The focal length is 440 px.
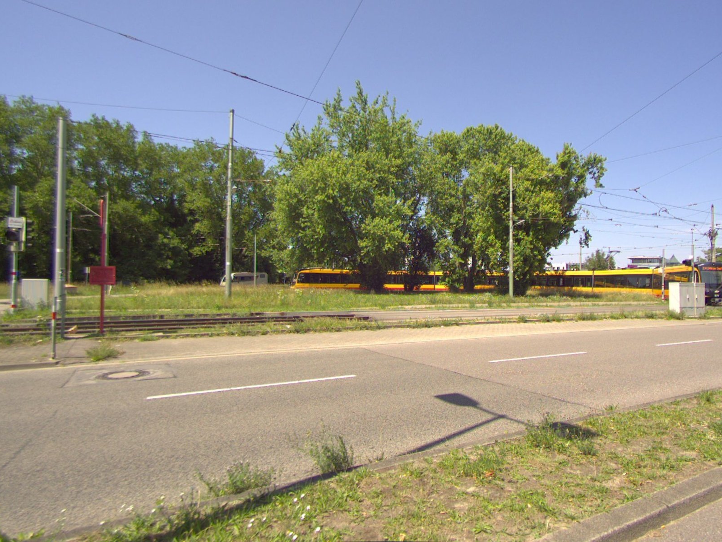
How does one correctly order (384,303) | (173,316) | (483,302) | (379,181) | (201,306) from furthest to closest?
(379,181), (483,302), (384,303), (201,306), (173,316)

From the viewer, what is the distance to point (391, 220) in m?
40.2

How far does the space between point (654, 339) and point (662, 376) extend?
5995 mm

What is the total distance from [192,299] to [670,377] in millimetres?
21407

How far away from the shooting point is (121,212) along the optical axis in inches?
2506

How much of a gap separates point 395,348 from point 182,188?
7172 cm

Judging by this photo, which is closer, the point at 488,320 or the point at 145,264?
the point at 488,320

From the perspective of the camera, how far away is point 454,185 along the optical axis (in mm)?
44520

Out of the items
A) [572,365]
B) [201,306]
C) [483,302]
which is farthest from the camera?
[483,302]

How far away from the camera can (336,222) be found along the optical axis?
41.9 m

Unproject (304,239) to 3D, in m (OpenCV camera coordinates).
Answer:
(-5.69, -3.07, 46.14)

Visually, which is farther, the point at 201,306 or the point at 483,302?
the point at 483,302

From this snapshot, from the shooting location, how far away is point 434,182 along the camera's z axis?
50.6m

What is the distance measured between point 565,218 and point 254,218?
164 ft

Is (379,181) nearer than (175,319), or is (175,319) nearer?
(175,319)

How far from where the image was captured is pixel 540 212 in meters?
35.0

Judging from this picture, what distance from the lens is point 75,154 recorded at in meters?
61.4

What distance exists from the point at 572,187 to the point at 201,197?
51.8m

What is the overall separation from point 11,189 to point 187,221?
891 inches

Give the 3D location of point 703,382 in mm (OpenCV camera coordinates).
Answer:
(5202, 1622, 6389)

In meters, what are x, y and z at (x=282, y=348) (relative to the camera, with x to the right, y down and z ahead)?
(-1.75, 1.68, 10.21)

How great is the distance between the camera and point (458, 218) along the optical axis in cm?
4490

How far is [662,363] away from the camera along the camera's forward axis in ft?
26.3
